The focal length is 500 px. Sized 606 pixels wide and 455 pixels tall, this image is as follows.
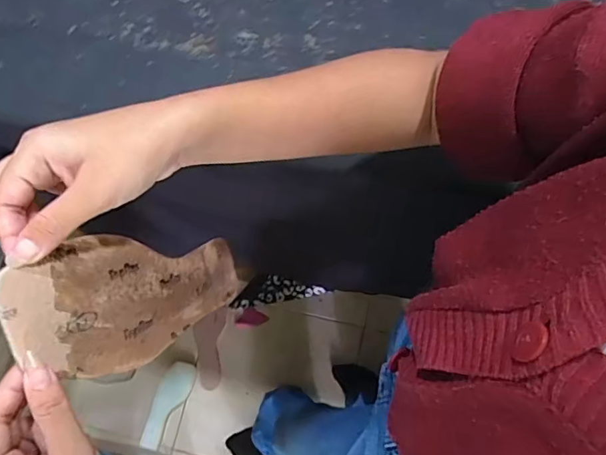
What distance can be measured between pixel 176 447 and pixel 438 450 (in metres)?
1.074

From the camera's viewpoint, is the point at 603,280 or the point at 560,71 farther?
the point at 560,71

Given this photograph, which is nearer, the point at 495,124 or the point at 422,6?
the point at 495,124

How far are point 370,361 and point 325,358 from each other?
0.116 m

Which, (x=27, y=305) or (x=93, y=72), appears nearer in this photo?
(x=27, y=305)

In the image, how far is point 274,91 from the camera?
30.4cm

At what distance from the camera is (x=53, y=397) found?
241mm

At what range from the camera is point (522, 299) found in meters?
0.248

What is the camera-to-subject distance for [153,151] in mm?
260

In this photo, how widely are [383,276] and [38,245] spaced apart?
0.760 metres

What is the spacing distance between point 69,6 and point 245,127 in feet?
1.167

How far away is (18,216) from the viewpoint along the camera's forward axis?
0.834 ft

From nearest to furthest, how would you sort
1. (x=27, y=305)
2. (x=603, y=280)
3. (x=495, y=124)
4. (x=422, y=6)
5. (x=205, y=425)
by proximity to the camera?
(x=603, y=280) < (x=27, y=305) < (x=495, y=124) < (x=422, y=6) < (x=205, y=425)

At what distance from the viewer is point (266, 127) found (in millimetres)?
302

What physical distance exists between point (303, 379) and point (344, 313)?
204 millimetres

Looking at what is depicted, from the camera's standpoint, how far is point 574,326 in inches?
8.71

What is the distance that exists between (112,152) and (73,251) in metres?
0.068

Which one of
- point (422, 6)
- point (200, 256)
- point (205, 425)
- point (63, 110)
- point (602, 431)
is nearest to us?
point (602, 431)

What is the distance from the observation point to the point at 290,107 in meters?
0.303

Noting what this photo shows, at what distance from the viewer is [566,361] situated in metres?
0.217

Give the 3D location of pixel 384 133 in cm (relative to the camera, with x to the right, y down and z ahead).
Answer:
(5.6, -6.6, 36.1)

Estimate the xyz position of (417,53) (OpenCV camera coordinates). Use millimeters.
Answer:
(78, -120, 359)

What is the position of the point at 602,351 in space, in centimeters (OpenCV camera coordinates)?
(12.3, 5.2, 21.2)
